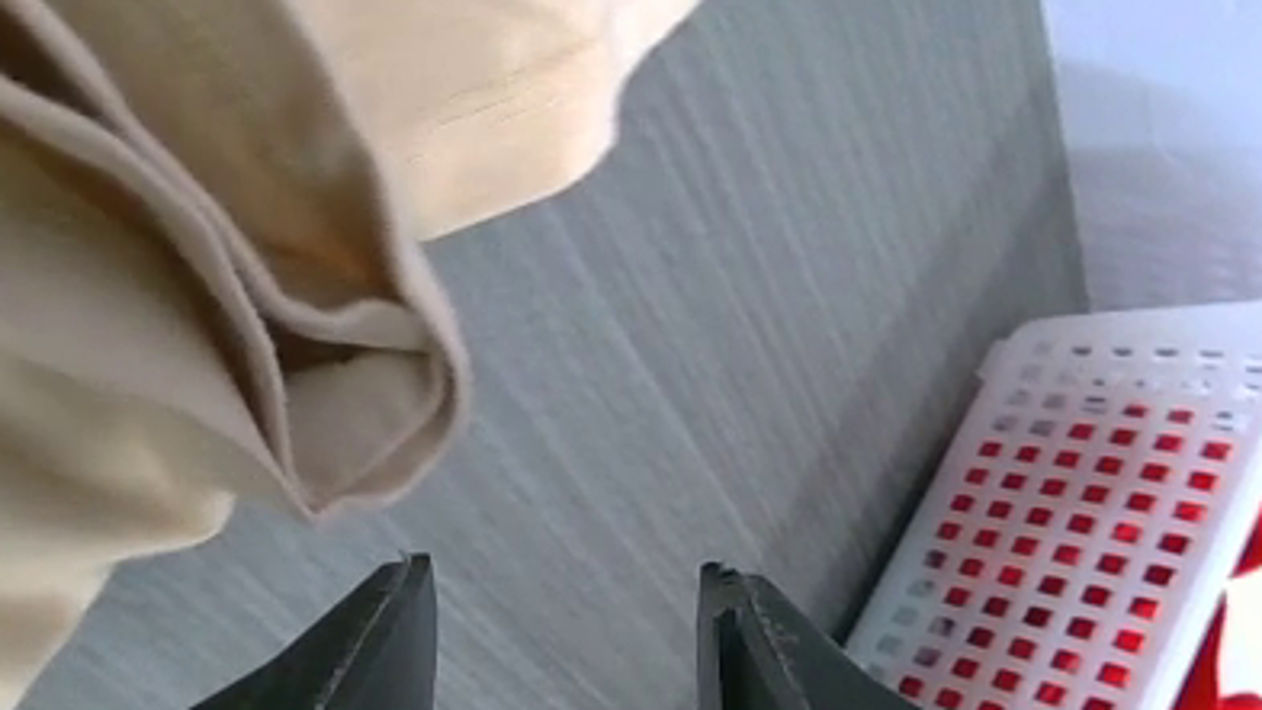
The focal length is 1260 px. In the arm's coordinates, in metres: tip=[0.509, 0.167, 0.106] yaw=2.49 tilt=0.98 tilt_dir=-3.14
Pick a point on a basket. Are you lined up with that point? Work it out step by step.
Basket: at (1045, 602)
Going straight down, the gripper lands at: (173, 440)
Error right in the image ≈ 0.230 m
Error up in the image ≈ -0.094 m
Image right, in the arm's axes = (cos(yaw), sin(yaw)) = (cos(2.49), sin(2.49)) = (-0.795, 0.606)
Image up, in the arm's axes = (-sin(yaw), cos(yaw)) = (-0.606, -0.795)
Move = error right × image right + error up × image up = 0.230 × (-0.795, 0.606) + (-0.094) × (-0.606, -0.795) = (-0.126, 0.214) m
Goal = tip + move = (0.509, 0.167) + (-0.126, 0.214) = (0.383, 0.381) m
Length of the move = √((-0.126)² + 0.214²) = 0.248 m
Lined up (within 0.02 m)? 0.248 ≥ 0.02, so no
